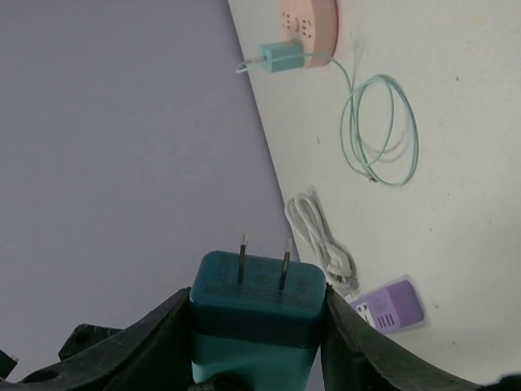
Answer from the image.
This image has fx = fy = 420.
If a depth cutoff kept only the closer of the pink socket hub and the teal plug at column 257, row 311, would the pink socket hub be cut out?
yes
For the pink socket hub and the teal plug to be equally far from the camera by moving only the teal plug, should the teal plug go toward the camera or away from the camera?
away from the camera
